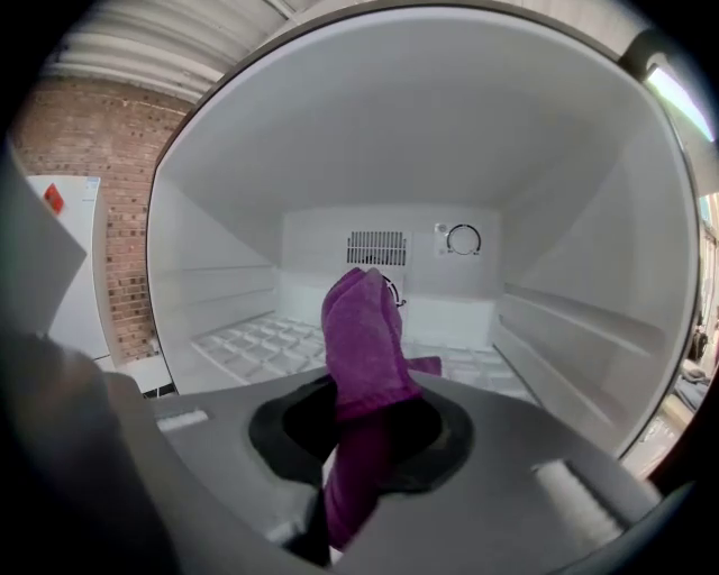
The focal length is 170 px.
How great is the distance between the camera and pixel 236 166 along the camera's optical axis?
112 millimetres

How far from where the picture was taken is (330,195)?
0.201 meters

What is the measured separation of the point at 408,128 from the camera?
3.14 inches

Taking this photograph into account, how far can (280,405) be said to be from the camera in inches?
2.28

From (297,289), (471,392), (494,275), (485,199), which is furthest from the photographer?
(297,289)

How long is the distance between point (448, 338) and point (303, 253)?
0.254 metres

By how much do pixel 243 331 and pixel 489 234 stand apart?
34.8cm

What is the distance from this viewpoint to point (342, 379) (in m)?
0.081

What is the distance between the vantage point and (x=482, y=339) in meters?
0.197

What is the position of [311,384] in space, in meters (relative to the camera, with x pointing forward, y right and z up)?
(0.077, -0.027, -0.051)

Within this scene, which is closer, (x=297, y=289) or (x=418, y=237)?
(x=418, y=237)

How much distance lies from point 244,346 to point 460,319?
0.268 metres

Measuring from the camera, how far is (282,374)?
13.0 centimetres

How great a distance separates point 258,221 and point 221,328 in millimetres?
164

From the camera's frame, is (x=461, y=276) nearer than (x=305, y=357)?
No

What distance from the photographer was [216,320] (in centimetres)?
18.1

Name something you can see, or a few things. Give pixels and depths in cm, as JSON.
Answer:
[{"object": "shelf", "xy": [270, 344], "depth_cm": 17.6}, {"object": "purple cloth", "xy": [363, 348], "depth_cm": 8.7}]

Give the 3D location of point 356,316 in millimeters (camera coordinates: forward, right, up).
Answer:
(97, -4, -19)
